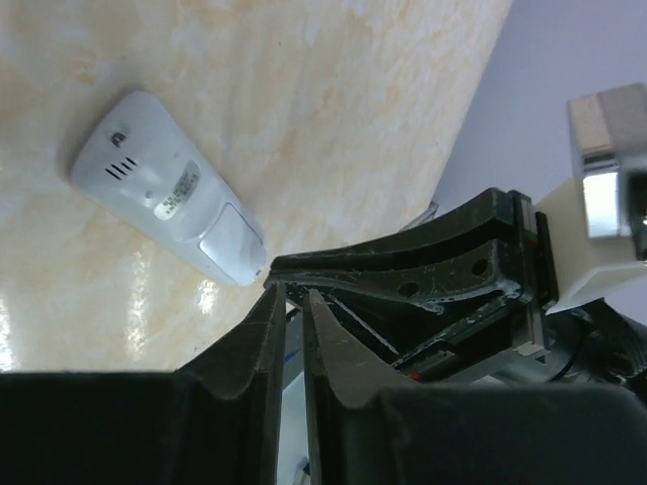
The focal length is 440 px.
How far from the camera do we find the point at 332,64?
0.288 m

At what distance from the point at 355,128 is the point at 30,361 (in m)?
0.283

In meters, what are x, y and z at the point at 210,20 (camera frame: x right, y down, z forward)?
(-0.048, -0.094, 0.181)

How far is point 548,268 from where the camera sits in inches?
7.11

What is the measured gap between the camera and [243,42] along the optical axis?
20.5 centimetres

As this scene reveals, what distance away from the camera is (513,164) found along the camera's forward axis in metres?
0.801

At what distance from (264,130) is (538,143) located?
664 mm

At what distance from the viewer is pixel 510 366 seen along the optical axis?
201mm

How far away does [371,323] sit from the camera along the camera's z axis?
0.731 ft

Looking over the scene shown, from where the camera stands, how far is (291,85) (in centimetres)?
25.7

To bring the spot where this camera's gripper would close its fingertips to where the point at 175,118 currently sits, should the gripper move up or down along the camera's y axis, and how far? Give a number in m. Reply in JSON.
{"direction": "up", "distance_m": 0.074}

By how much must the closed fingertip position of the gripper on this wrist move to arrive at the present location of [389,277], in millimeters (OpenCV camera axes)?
(41, -3, 57)

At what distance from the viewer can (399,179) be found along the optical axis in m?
0.564

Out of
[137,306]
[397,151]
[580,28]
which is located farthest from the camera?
[580,28]

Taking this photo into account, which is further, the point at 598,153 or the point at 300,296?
the point at 300,296

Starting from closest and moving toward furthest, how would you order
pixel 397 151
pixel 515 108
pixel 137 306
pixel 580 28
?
pixel 137 306 < pixel 397 151 < pixel 580 28 < pixel 515 108

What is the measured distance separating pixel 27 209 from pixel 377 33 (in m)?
0.271

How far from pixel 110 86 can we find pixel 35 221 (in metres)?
0.056

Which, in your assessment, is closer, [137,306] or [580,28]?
[137,306]

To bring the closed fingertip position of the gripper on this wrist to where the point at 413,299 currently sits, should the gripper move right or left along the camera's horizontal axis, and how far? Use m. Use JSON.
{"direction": "right", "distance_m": 0.050}

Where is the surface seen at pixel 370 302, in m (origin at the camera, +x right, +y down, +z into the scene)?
(0.023, 0.030, 0.218)

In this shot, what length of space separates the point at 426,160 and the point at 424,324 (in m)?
0.468

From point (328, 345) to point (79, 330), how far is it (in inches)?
5.86

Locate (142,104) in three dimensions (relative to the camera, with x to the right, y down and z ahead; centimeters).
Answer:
(-6.8, -5.1, 15.7)

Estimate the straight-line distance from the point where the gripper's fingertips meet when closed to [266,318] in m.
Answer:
0.035

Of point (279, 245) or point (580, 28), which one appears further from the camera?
point (580, 28)

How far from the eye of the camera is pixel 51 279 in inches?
6.57
